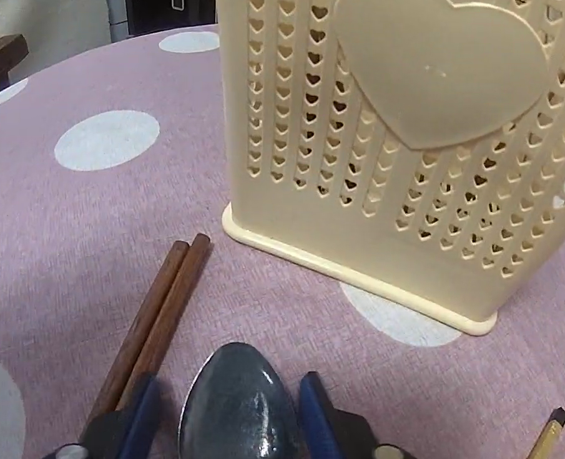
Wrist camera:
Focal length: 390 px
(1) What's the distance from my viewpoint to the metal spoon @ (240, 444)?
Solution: 9.6 cm
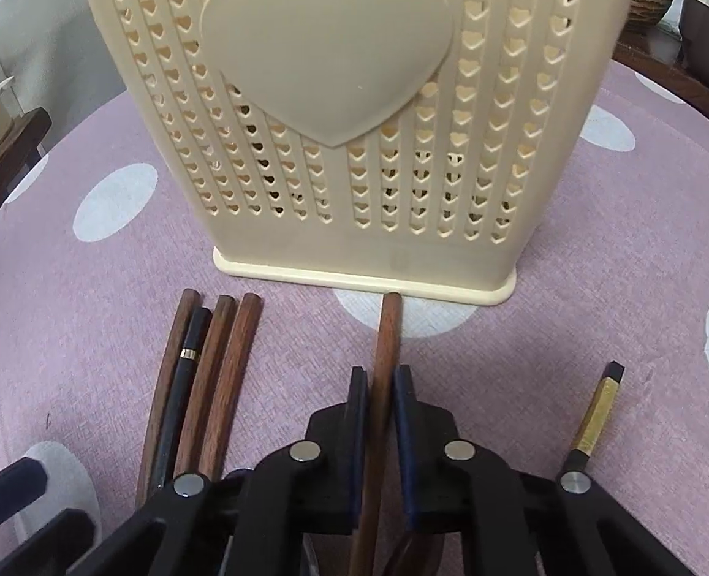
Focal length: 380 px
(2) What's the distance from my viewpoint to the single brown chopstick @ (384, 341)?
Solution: 13.7 cm
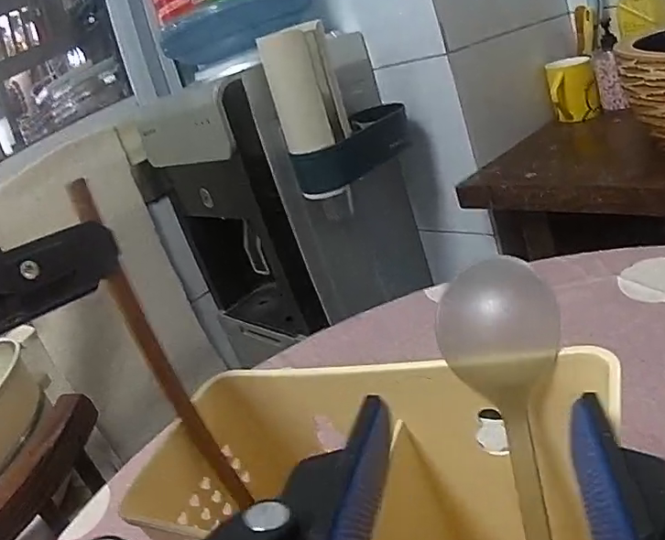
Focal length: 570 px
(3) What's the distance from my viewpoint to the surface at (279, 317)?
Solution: 99.6 cm
